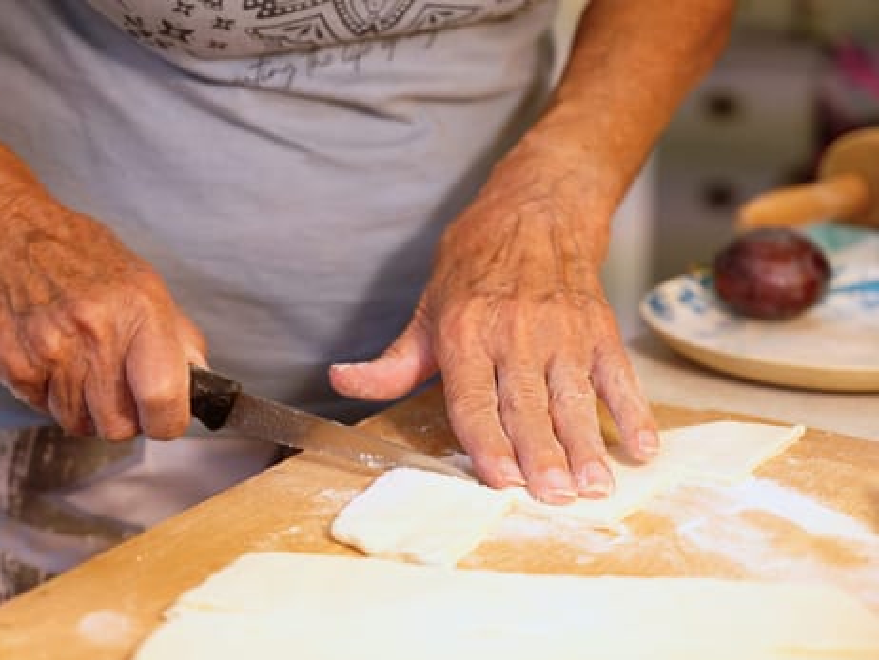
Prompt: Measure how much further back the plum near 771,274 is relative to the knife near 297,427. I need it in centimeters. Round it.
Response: roughly 17 centimetres

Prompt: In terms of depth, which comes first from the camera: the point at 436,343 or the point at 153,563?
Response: the point at 153,563

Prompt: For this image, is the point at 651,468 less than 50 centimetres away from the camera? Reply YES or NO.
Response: NO

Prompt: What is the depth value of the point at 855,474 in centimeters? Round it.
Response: roughly 92 centimetres

